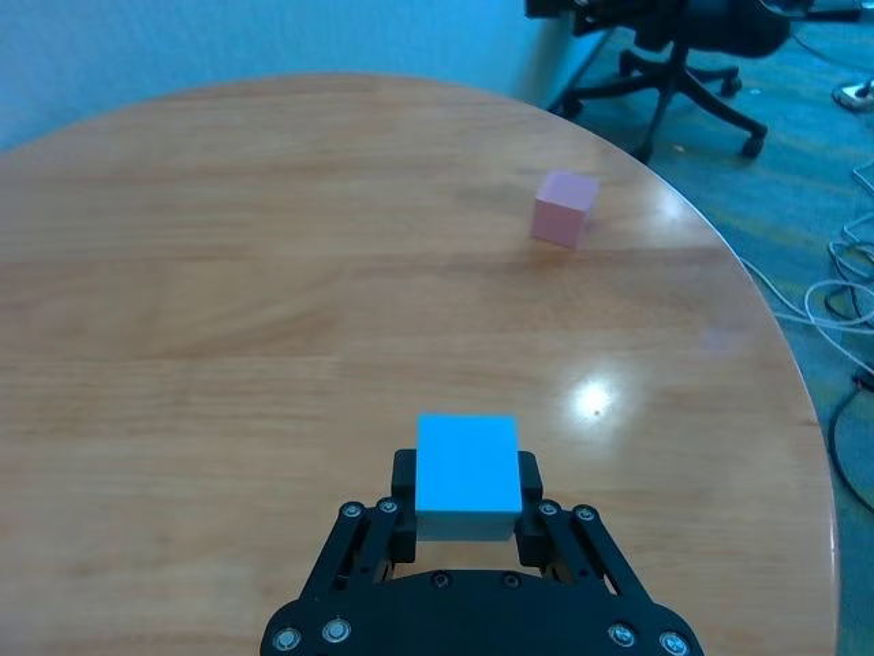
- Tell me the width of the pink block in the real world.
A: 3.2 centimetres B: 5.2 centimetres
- A
